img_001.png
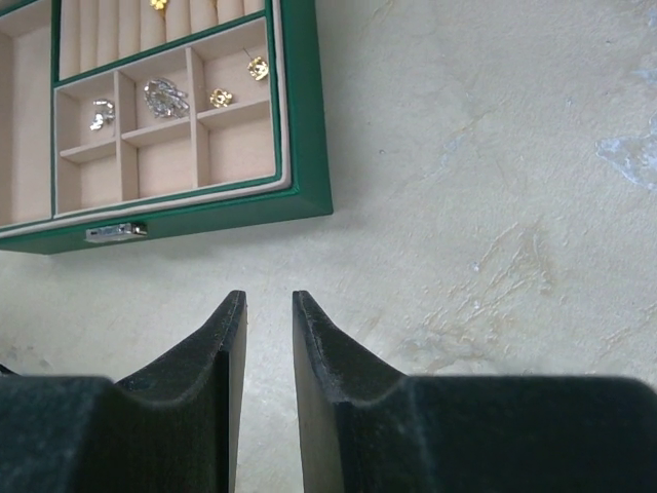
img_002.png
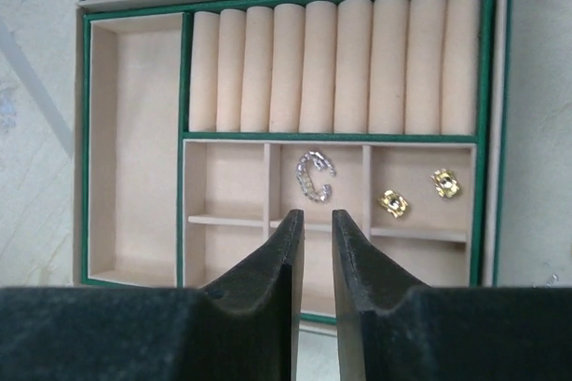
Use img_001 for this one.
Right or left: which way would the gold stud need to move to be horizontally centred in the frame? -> Right.
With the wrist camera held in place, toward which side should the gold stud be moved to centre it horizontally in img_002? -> Left.
